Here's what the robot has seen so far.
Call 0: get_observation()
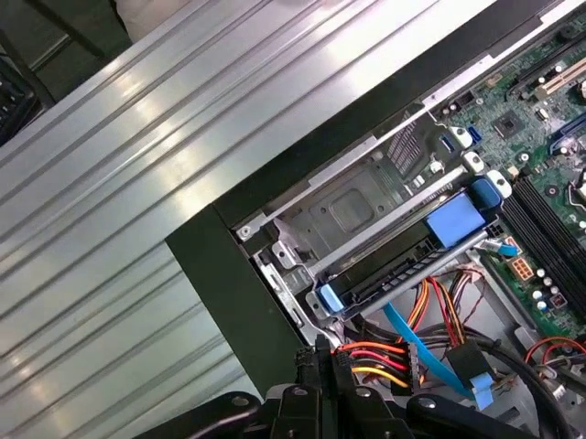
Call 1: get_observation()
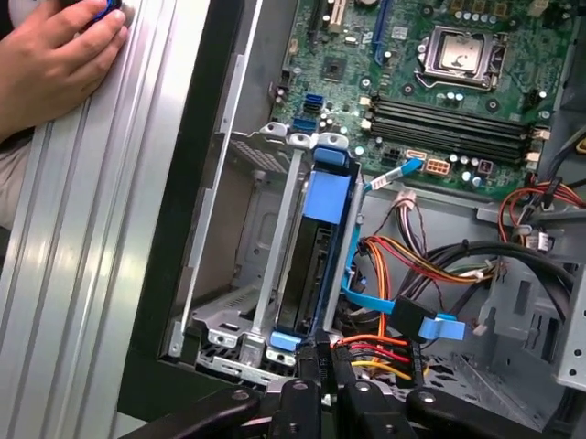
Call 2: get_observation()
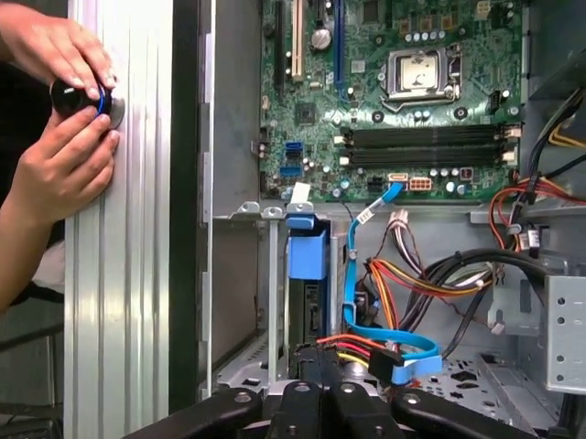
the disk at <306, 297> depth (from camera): 23.2 cm
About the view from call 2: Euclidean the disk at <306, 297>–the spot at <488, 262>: 18.9 cm
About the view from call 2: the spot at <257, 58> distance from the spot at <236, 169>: 13.3 cm
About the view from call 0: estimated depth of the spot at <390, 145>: 32.0 cm
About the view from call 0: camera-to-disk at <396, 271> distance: 21.1 cm
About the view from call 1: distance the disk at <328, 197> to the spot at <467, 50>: 23.3 cm
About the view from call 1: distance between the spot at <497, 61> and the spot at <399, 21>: 9.6 cm
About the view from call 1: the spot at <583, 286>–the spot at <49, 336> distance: 48.4 cm
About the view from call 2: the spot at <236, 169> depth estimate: 33.5 cm
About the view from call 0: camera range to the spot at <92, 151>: 41.9 cm
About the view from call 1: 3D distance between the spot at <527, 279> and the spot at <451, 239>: 7.5 cm
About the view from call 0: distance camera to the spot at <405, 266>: 21.1 cm
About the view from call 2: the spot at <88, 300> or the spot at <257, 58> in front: the spot at <257, 58>
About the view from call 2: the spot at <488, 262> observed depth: 32.1 cm
